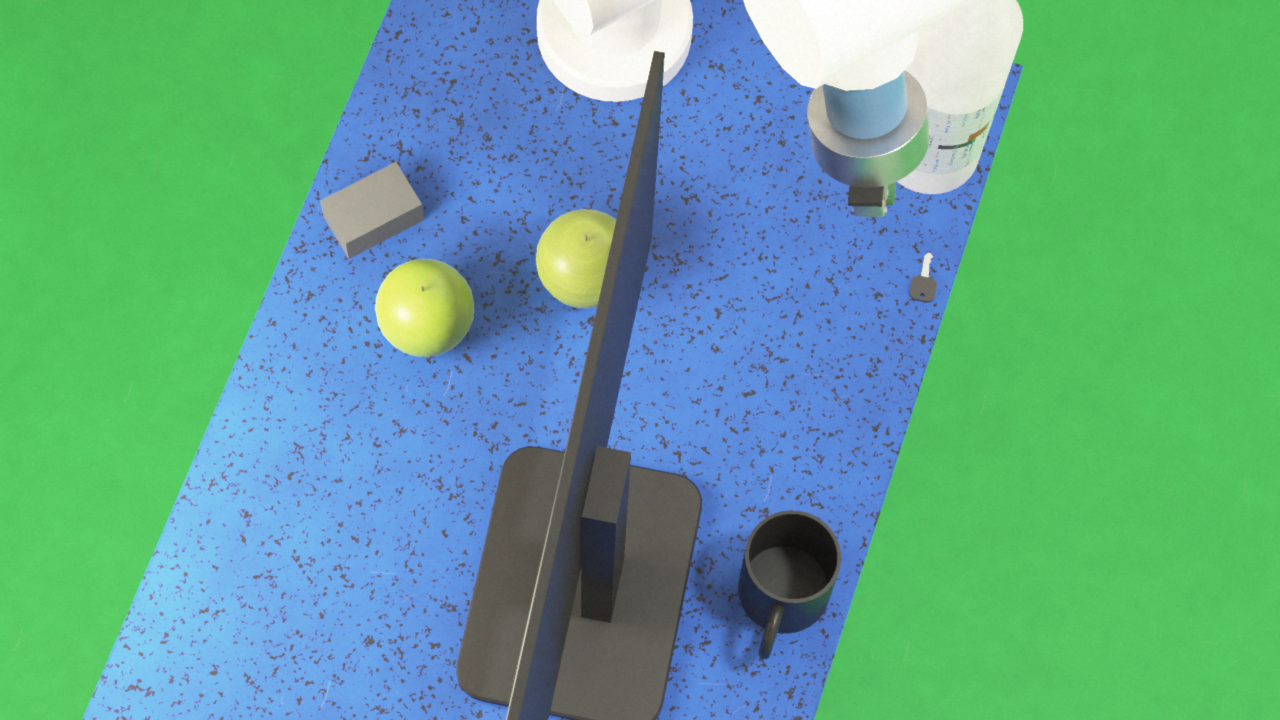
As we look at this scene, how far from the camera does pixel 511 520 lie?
2089mm

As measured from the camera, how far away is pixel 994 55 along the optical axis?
1.996m

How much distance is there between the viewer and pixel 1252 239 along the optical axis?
9.543 feet

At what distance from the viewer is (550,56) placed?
2221 mm

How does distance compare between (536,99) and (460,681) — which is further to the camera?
(536,99)

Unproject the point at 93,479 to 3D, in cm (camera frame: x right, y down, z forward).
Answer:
(-59.8, 13.1, 277.0)

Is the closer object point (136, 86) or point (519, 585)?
point (519, 585)

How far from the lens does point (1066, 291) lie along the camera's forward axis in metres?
2.879

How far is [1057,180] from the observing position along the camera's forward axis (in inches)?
115.34

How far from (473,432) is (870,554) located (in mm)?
761

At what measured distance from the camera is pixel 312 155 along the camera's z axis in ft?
9.571

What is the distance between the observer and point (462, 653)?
204.7cm

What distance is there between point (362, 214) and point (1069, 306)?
3.343 feet

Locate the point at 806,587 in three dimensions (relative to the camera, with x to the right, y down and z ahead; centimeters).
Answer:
(13.7, 18.7, 208.0)

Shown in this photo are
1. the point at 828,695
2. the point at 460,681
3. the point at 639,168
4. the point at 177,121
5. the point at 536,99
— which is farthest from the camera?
the point at 177,121

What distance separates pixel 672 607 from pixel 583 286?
27.7 cm

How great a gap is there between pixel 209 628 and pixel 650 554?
0.364m
